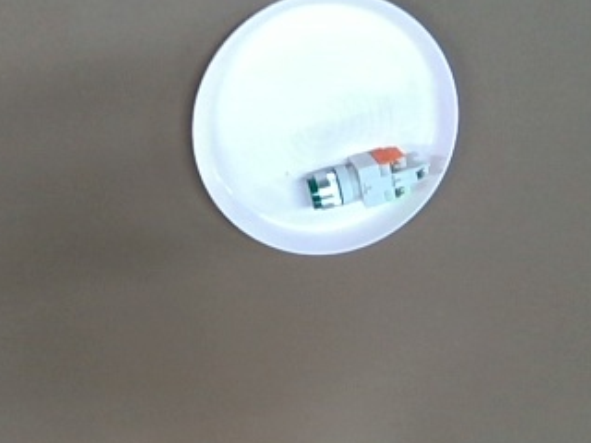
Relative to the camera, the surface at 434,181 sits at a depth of 531 mm.
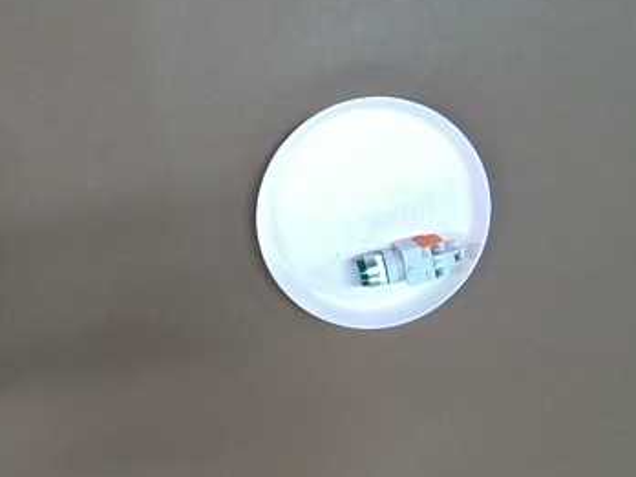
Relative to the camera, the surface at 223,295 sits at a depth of 587 mm.
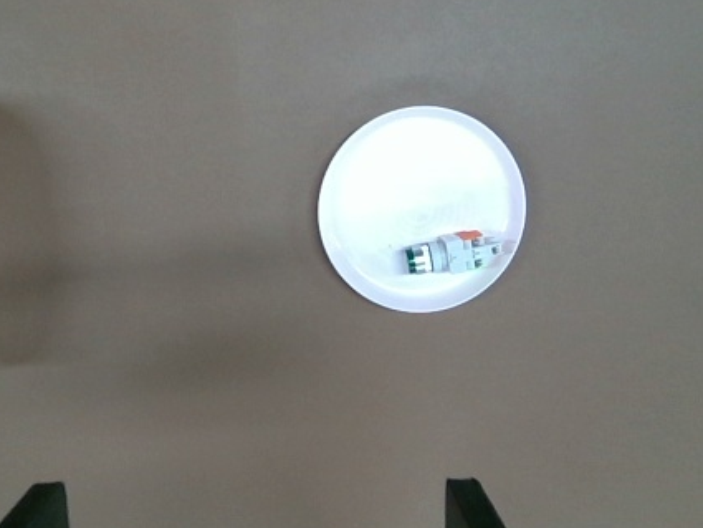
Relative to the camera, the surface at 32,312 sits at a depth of 595 mm.
